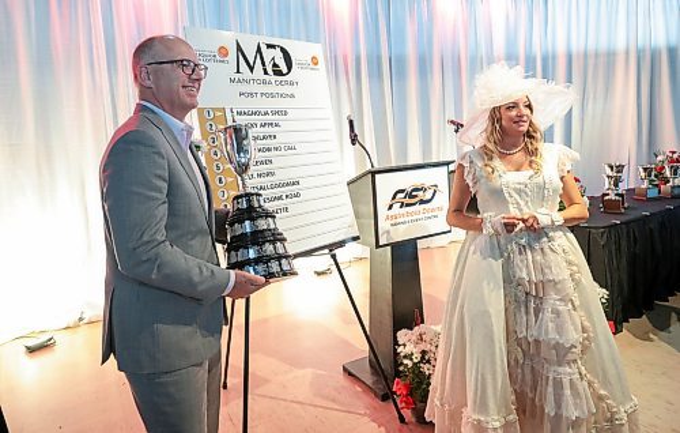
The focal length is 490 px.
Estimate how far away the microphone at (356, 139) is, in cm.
239.6
